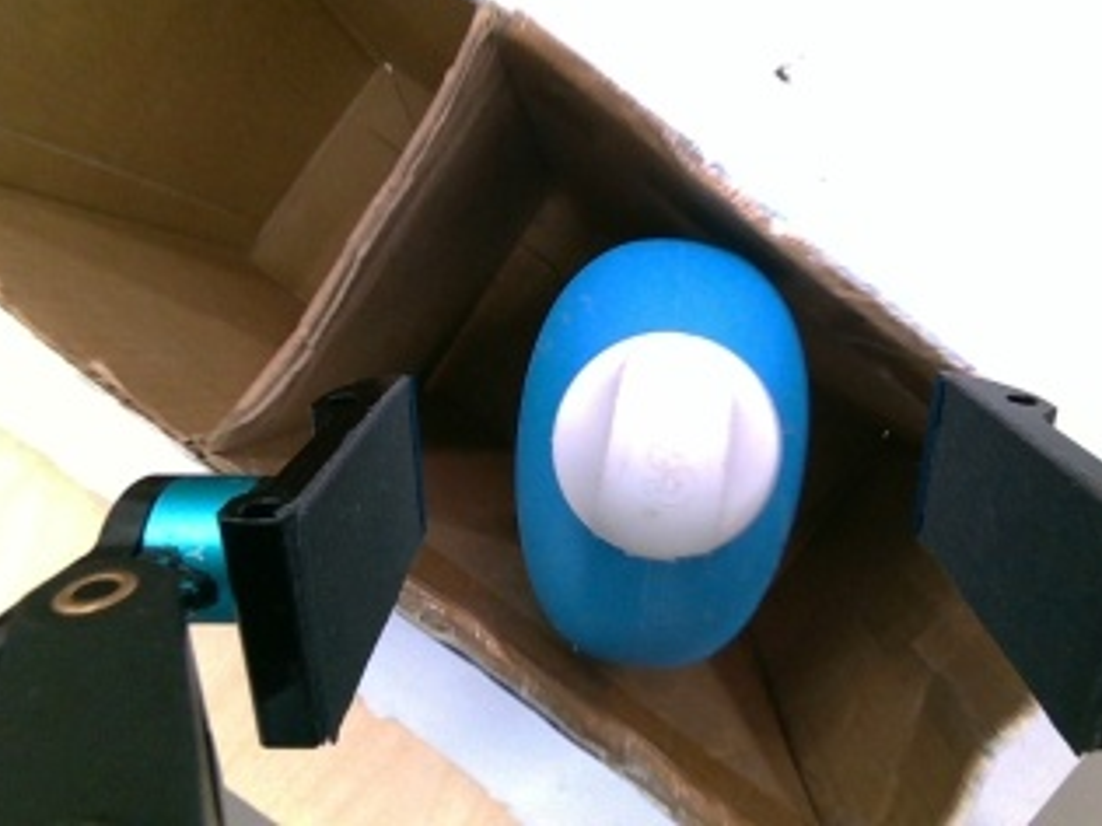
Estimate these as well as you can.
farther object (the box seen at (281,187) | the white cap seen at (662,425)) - The box.
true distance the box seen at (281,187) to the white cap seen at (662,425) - 0.249m.
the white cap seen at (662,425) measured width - 0.032m.
